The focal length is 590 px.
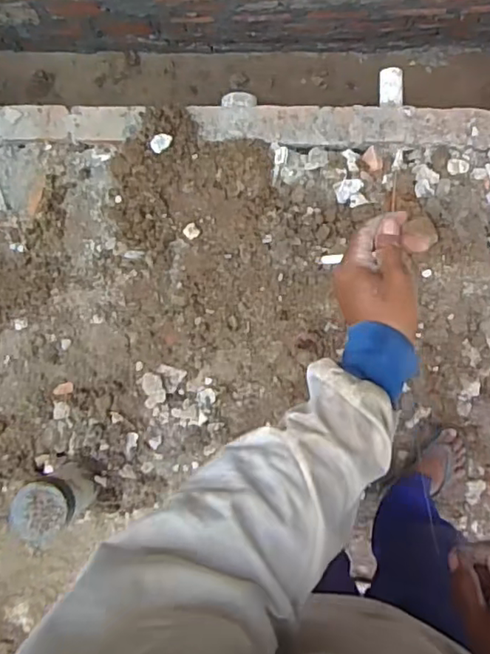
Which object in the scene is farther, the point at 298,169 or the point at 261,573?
the point at 298,169

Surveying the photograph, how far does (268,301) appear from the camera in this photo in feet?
4.651

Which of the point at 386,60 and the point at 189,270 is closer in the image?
the point at 189,270

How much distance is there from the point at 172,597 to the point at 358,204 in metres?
1.216

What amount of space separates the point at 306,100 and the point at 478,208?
2.317 ft

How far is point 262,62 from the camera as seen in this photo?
184.3 cm

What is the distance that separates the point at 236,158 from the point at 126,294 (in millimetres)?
436

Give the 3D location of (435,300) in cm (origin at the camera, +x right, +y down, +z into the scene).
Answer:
(45.8, -6.4, 139.2)

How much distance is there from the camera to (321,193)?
1.446 metres

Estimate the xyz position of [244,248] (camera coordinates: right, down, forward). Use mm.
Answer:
(-1, -192, 1435)

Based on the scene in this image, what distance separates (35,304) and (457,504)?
43.96 inches

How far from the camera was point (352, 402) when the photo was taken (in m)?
0.461

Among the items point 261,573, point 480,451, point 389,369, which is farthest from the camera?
point 480,451

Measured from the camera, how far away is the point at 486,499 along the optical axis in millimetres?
1353

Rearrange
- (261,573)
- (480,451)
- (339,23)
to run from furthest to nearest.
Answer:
(339,23)
(480,451)
(261,573)

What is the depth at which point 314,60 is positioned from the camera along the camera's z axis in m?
1.832

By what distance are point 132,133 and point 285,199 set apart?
1.396 feet

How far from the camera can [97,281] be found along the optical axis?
1.491 metres

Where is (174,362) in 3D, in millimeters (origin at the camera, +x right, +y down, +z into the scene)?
(-171, 85, 1465)

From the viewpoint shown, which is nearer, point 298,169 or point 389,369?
point 389,369

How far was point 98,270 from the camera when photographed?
1490 millimetres

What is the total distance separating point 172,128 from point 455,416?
981mm

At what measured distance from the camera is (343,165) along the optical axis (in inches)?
57.04
